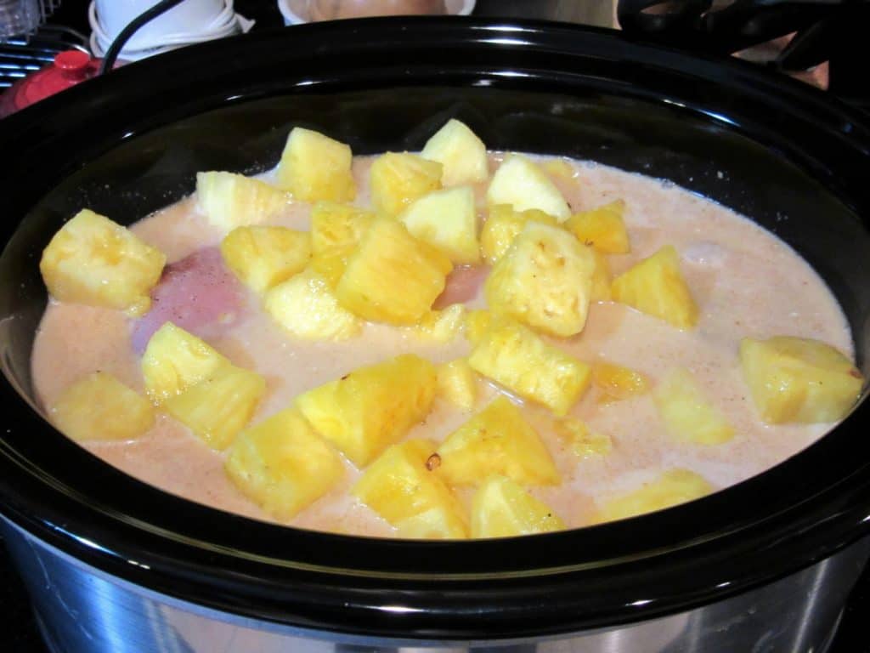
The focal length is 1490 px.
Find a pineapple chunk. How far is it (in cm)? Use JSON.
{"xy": [370, 405], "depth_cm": 47.4}
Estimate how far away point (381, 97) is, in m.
0.618
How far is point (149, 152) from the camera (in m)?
0.586
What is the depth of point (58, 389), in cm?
52.1
